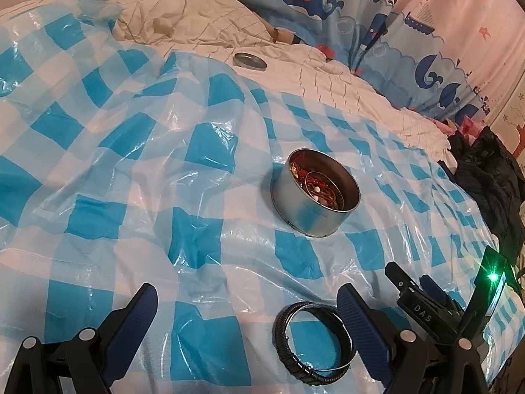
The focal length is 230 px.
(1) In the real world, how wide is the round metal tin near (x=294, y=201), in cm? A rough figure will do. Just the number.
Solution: 9
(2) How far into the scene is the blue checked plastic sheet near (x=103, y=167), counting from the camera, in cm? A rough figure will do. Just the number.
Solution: 20
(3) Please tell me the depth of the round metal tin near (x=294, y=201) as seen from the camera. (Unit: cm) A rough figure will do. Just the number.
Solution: 24
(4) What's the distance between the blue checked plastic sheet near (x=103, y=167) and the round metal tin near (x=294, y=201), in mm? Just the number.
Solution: 199
